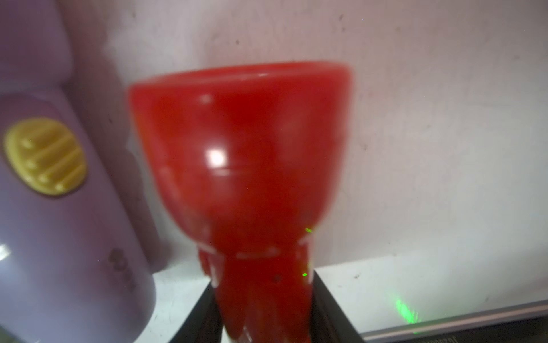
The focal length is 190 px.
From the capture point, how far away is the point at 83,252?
5.3 cm

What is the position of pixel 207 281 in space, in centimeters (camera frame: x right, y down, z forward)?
(-3.1, 5.4, 10.1)

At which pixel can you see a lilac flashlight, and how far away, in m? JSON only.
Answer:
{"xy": [59, 208], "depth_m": 0.047}

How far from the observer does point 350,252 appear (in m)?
0.10

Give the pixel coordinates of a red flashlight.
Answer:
(243,154)

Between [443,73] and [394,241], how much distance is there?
0.07 metres

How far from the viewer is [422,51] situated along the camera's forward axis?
6.4cm

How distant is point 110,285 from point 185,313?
2.58 inches

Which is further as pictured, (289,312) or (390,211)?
(390,211)

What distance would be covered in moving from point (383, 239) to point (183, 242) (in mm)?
99

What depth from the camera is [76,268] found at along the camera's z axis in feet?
0.17

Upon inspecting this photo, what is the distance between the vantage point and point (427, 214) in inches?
3.68

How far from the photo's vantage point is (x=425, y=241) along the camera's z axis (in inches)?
3.97

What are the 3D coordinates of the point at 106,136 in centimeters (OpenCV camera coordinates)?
(-5.6, -1.1, 6.7)

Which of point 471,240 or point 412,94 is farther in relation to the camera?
point 471,240

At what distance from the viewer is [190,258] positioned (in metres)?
0.09

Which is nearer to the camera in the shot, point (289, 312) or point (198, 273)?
point (289, 312)

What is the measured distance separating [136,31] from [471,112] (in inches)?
4.70

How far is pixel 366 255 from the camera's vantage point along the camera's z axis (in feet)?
0.34
